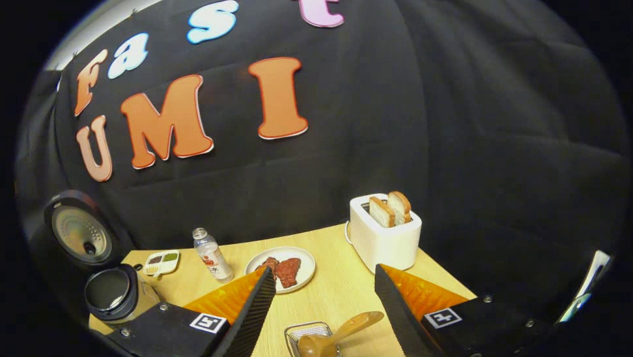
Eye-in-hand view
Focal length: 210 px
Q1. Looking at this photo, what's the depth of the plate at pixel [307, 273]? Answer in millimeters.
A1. approximately 482 mm

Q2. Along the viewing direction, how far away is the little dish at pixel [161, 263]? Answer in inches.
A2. approximately 21.2 in

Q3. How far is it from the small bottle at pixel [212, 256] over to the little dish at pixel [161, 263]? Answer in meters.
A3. approximately 0.337 m

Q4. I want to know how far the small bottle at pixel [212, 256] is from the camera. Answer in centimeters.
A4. approximately 44.7 cm

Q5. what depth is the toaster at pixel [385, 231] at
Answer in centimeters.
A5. approximately 39.1 cm

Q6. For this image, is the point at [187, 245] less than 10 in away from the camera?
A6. nope

